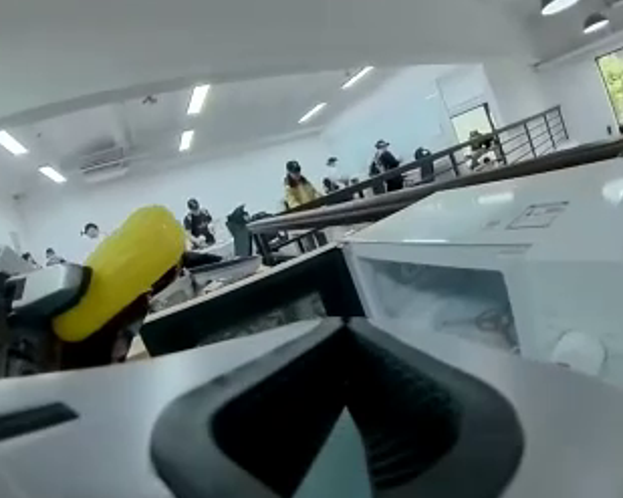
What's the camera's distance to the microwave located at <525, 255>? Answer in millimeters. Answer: 213
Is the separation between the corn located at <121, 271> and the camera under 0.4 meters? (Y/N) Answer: Y
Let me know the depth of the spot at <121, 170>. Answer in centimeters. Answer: 553.0
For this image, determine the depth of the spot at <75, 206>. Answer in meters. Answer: 5.217
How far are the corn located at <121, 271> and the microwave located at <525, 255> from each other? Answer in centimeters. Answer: 30.9
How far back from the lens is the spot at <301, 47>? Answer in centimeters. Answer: 222.8
